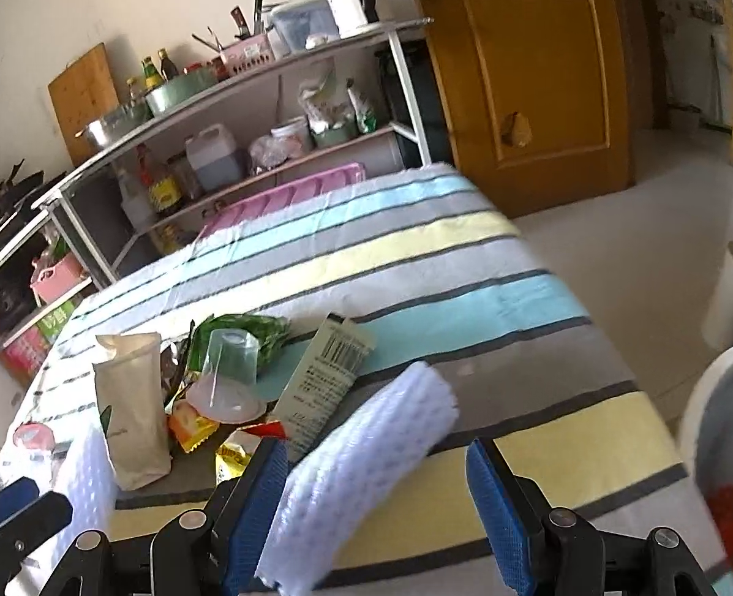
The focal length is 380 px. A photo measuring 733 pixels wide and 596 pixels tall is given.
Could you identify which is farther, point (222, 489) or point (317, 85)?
point (317, 85)

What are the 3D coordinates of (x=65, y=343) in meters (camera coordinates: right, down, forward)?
(-0.409, 0.044, 0.389)

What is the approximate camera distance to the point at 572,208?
1.225 meters

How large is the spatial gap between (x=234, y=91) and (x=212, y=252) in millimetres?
718

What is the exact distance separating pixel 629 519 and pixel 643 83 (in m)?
2.844

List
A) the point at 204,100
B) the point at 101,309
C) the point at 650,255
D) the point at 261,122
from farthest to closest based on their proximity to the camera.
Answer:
the point at 261,122 → the point at 650,255 → the point at 204,100 → the point at 101,309

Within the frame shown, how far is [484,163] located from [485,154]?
0.034m

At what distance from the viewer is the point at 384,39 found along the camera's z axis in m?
0.807

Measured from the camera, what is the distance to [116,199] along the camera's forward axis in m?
1.104

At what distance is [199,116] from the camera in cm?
112.2

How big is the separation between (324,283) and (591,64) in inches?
51.76

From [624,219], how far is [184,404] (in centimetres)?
141.4

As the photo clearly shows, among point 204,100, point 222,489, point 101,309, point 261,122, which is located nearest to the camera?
point 222,489

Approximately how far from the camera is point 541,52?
0.920 metres

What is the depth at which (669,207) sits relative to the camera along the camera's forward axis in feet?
3.628

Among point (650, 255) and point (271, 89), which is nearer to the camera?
point (650, 255)

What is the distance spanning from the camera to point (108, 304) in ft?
1.389

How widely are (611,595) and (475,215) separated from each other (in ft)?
0.943

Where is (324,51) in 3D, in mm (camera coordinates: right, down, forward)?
(-111, -656, 836)

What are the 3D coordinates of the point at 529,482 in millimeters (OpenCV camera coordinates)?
(42, 46, 81)

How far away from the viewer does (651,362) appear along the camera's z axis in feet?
2.194

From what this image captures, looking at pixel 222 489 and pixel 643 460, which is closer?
pixel 222 489

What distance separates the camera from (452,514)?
0.129 meters
